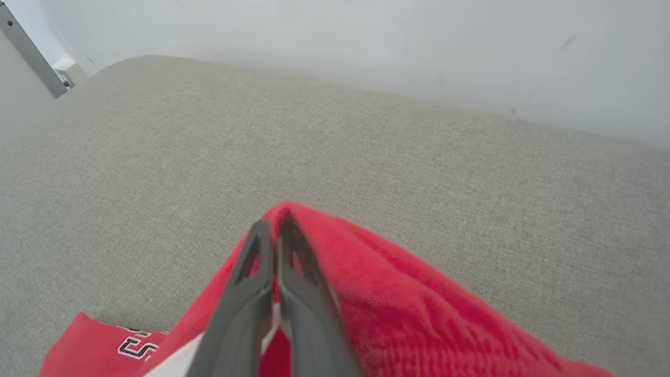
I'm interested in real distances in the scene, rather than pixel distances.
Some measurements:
range the point at [396, 75] to the point at [6, 228] = 494 millimetres
range the point at [661, 2] to the point at [398, 115] = 253 millimetres
range the point at [594, 278] to the point at [644, 271] = 28 millimetres
lens-to-point at [594, 278] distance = 222 millimetres
camera distance the point at [661, 2] minus the point at [175, 187] = 59 millimetres
the point at [644, 271] depth value = 223 millimetres
